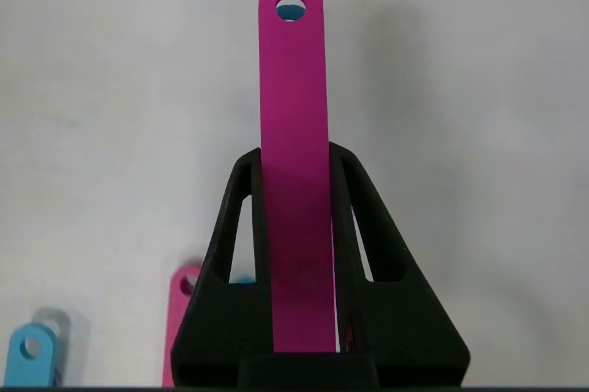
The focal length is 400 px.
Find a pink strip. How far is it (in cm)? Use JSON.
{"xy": [292, 104], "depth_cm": 12.1}
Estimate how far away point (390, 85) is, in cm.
17.2
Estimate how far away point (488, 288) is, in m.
0.164
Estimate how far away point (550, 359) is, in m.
0.160
